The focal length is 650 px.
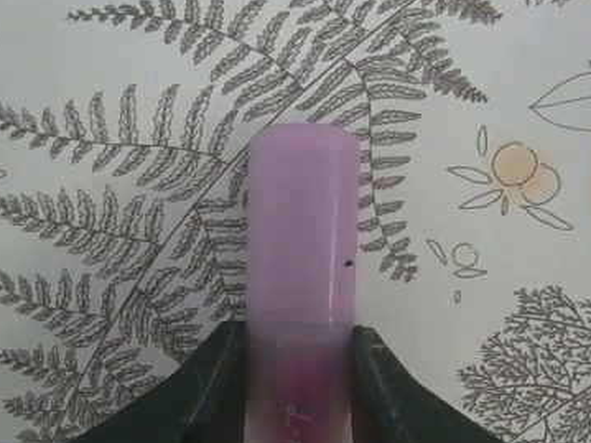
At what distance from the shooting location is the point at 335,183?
0.138 m

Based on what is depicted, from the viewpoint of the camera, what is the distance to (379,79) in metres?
0.152

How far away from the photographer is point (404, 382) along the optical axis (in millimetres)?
103

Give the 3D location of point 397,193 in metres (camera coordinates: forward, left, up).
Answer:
(0.152, -0.024, 0.006)

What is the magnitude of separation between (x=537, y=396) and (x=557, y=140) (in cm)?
6.1

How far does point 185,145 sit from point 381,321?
0.062m

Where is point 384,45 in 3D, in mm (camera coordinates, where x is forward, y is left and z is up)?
(152, -21, 41)

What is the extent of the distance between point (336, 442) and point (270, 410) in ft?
0.054

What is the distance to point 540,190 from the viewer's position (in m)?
0.152

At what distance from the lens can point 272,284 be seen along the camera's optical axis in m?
0.137

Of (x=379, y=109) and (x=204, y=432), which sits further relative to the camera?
(x=379, y=109)

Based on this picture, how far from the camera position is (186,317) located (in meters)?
0.152

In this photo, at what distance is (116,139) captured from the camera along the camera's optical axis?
0.497 ft

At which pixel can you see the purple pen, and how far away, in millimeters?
(303,231), 136 millimeters

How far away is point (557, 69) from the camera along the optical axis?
152 mm

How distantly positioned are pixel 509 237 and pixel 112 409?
0.337 feet

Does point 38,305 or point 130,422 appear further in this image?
point 38,305
